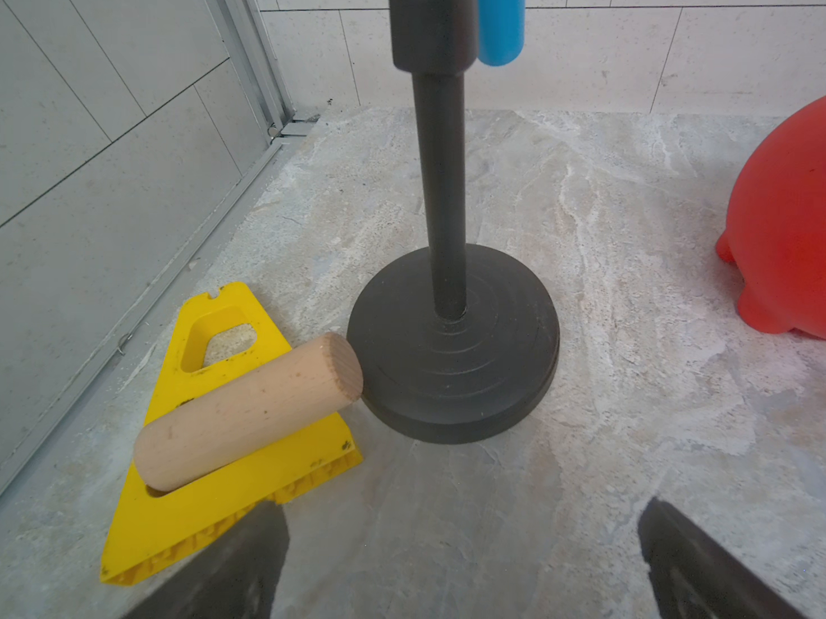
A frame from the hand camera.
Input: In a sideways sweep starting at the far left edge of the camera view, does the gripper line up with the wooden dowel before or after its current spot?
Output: before
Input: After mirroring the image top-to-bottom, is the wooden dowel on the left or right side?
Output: left
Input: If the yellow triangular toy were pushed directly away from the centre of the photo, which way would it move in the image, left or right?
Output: left
